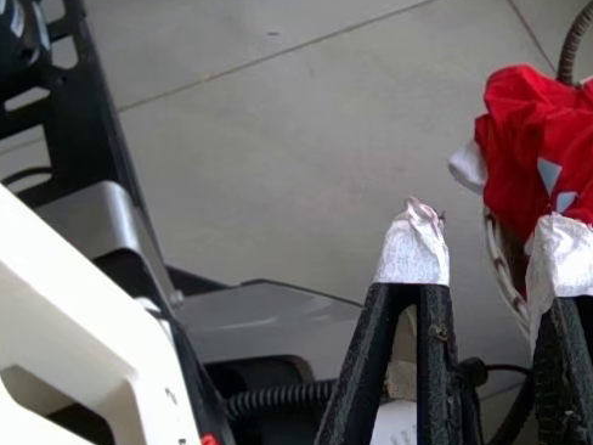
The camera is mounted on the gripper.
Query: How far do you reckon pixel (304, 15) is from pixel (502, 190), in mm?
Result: Close to 712 millimeters.
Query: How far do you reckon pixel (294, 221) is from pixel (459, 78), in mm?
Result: Close to 310 millimeters.
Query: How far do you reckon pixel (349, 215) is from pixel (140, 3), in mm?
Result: Close to 542 millimeters.
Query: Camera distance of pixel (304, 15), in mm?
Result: Around 1222 millimeters.
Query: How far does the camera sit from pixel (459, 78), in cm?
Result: 109.4 centimeters, roughly.
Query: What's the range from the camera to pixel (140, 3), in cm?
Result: Close to 131.6 centimeters.
